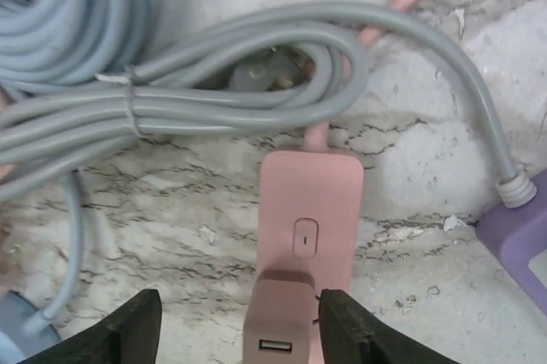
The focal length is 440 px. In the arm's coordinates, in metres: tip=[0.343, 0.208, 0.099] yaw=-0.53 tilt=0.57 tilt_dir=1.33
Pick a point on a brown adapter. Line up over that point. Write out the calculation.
Brown adapter: pixel (280, 337)
Going straight down, the gripper lands at: (266, 246)
Error right in the image ≈ 0.012 m
Error up in the image ≈ -0.020 m
Image right, in the arm's axes = (cos(yaw), sin(yaw)) = (cos(-0.53), sin(-0.53)) = (0.863, -0.506)
Image up, in the arm's axes = (-sin(yaw), cos(yaw)) = (0.506, 0.863)
Move = error right · image right + error up · image up = 0.012 · (0.863, -0.506) + (-0.020) · (0.506, 0.863) = (0.000, -0.023) m
Target = tip + move = (0.343, 0.208) + (0.000, -0.023) = (0.343, 0.185) m
Length of the move = √(0.000² + (-0.023)²) = 0.023 m
Lined up already (within 0.02 m)? 0.023 ≥ 0.02, so no
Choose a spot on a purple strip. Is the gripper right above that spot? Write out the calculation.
Purple strip: pixel (542, 216)
Going straight down, the gripper lands at: (266, 246)
Error right in the image ≈ 0.112 m
Error up in the image ≈ 0.020 m
Image right, in the arm's axes = (cos(yaw), sin(yaw)) = (cos(-0.53), sin(-0.53)) = (0.863, -0.506)
Image up, in the arm's axes = (-sin(yaw), cos(yaw)) = (0.506, 0.863)
Move = error right · image right + error up · image up = 0.112 · (0.863, -0.506) + 0.020 · (0.506, 0.863) = (0.107, -0.039) m
Target = tip + move = (0.343, 0.208) + (0.107, -0.039) = (0.450, 0.169) m
Length of the move = √(0.107² + (-0.039)²) = 0.114 m
Lined up (within 0.02 m)? 0.114 ≥ 0.02, so no
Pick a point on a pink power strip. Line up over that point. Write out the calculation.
Pink power strip: pixel (308, 201)
Going straight down, the gripper lands at: (266, 246)
Error right in the image ≈ 0.018 m
Error up in the image ≈ 0.022 m
Image right, in the arm's axes = (cos(yaw), sin(yaw)) = (cos(-0.53), sin(-0.53)) = (0.863, -0.506)
Image up, in the arm's axes = (-sin(yaw), cos(yaw)) = (0.506, 0.863)
Move = error right · image right + error up · image up = 0.018 · (0.863, -0.506) + 0.022 · (0.506, 0.863) = (0.027, 0.010) m
Target = tip + move = (0.343, 0.208) + (0.027, 0.010) = (0.370, 0.218) m
Length of the move = √(0.027² + 0.010²) = 0.029 m
Lined up already (within 0.02 m)? 0.029 ≥ 0.02, so no
